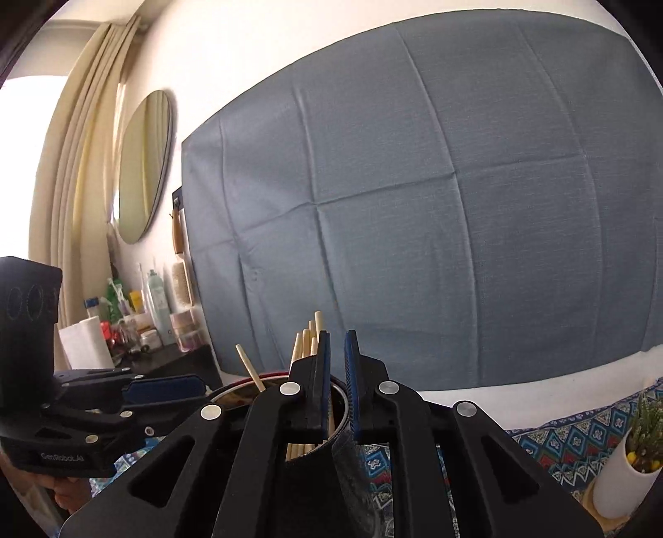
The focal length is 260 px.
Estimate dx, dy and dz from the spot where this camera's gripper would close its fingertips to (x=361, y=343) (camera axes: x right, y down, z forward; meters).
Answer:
(0.047, 0.069, 0.253)

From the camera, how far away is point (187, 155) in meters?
0.527

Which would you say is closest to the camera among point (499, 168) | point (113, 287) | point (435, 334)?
point (499, 168)

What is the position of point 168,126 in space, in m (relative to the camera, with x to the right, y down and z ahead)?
(-0.474, -0.436, 0.538)

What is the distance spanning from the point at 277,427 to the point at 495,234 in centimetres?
31.7

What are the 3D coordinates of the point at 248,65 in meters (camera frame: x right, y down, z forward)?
(-0.182, -0.468, 0.401)

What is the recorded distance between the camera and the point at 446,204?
11.51 inches

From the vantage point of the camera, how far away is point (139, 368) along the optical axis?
0.450m

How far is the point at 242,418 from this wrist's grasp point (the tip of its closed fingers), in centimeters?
6.7

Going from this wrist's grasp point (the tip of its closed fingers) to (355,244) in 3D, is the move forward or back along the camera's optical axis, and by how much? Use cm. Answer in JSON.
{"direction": "forward", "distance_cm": 22.9}

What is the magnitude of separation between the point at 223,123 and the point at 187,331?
50.3cm

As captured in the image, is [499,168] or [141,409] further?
[499,168]

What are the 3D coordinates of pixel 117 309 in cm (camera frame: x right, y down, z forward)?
(-85.2, 13.6, 75.4)

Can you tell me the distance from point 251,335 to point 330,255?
252mm

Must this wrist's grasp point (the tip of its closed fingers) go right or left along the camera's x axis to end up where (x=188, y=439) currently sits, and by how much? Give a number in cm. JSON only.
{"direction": "left", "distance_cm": 4.1}

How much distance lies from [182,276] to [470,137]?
65.0 cm

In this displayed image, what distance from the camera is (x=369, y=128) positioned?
32.1cm

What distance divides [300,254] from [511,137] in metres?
0.363

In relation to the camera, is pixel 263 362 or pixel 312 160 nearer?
pixel 312 160

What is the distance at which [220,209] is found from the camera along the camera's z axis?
0.484 meters

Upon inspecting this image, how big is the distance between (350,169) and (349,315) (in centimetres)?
21.6

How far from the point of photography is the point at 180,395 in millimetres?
134

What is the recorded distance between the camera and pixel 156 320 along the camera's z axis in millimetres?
624

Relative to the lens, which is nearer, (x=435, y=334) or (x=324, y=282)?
(x=435, y=334)

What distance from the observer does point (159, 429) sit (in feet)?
0.289

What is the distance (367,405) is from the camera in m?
0.074

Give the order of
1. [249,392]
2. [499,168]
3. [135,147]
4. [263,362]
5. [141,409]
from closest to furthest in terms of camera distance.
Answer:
[141,409] → [249,392] → [499,168] → [263,362] → [135,147]
